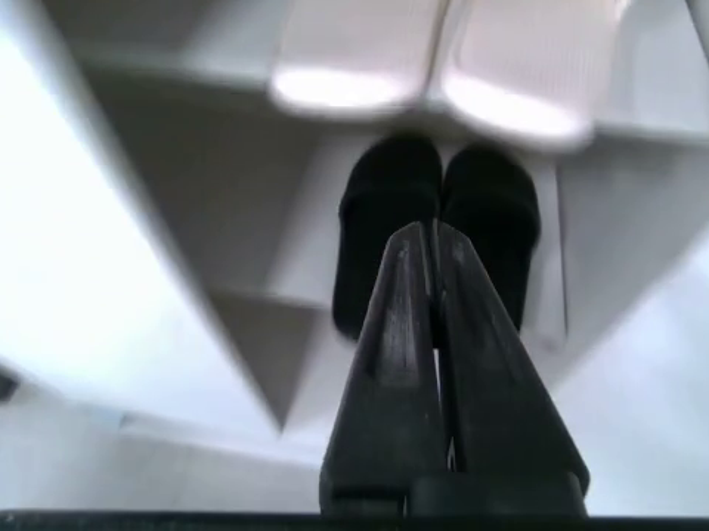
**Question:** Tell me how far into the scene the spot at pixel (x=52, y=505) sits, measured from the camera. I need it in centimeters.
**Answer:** 75.9

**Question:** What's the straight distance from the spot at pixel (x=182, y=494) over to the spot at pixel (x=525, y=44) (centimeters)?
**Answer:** 77.5

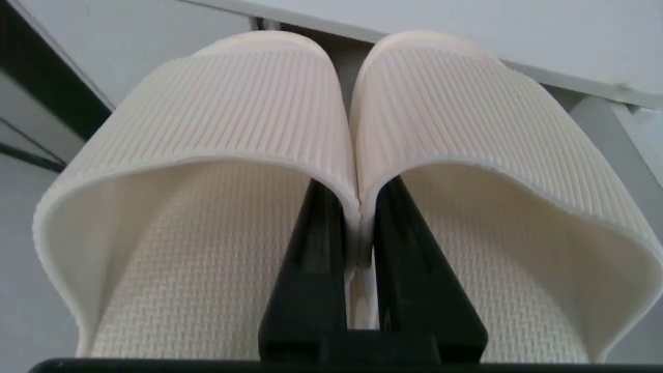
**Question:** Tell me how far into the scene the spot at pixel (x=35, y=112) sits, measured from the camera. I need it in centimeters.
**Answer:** 62.6

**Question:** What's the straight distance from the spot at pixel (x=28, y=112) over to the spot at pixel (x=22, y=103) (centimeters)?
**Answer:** 2.2

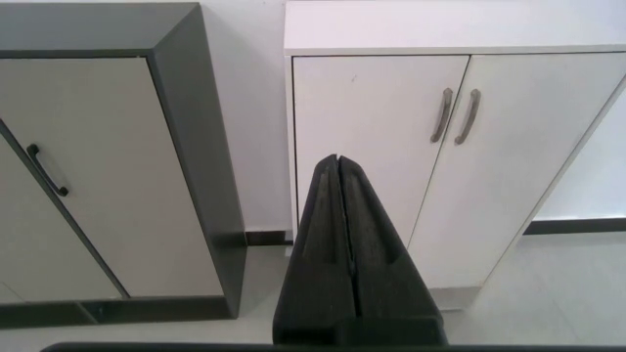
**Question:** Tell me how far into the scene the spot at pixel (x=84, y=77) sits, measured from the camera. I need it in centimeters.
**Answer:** 48.1

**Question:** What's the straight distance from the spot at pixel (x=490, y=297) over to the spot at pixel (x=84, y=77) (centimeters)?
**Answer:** 120.9

